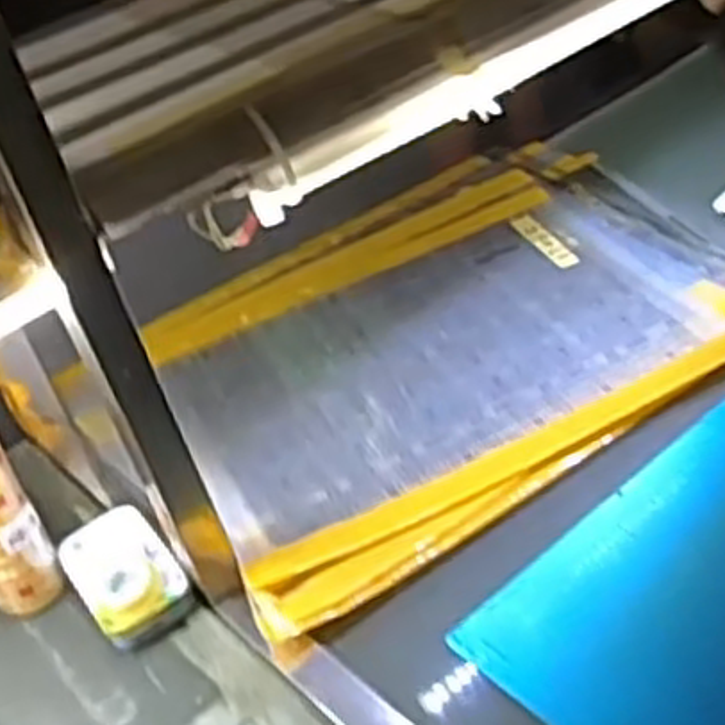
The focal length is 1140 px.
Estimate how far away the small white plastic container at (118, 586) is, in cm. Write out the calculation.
Edge pixels: (90, 520), (162, 631)
Real size ≈ 9.7 cm
Size in pixels = √((162 − 90)² + (631 − 520)²) = 132 px
Distance = focal length × real size / size in pixels = 1140 × 9.7 / 132 = 83.8 cm
